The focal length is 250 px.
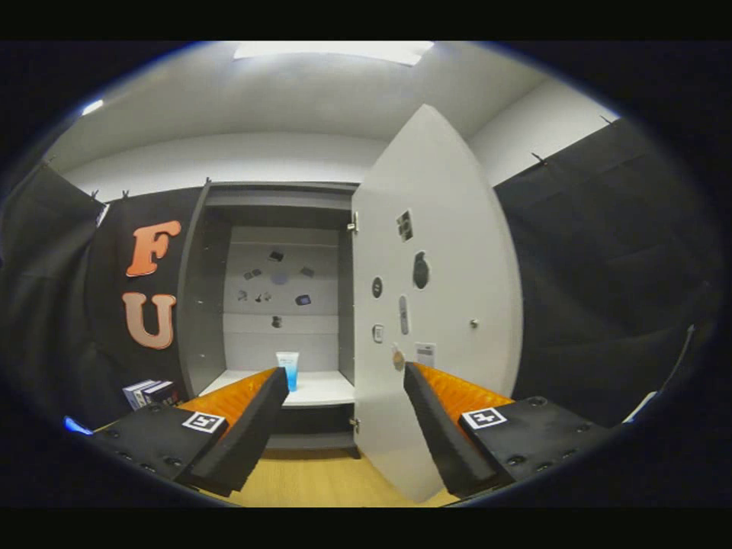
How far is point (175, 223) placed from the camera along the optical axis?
87.4 cm

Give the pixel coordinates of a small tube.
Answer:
[290,367]

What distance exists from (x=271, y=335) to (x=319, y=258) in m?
0.349

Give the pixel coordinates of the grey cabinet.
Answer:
[199, 305]

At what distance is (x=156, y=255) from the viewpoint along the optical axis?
2.706 ft

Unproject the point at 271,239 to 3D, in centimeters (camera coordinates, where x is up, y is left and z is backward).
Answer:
(14.4, 33.1, -83.5)

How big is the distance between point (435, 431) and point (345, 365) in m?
0.746

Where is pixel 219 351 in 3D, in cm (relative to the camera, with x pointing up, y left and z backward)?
(-28.0, 46.0, -66.0)

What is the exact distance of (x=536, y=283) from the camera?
92.3cm

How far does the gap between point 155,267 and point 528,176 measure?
5.858 feet

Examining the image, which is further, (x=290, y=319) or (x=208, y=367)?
(x=290, y=319)

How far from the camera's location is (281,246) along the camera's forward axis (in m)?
0.842

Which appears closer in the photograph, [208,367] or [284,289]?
[208,367]

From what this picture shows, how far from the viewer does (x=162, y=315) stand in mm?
780

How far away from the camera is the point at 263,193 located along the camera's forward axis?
592 millimetres

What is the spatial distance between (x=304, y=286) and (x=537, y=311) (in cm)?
98.1

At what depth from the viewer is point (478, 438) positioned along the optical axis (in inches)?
2.43

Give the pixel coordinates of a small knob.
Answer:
[474, 323]

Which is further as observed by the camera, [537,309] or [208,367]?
[537,309]

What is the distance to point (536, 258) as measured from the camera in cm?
92.8

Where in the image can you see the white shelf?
[329,390]
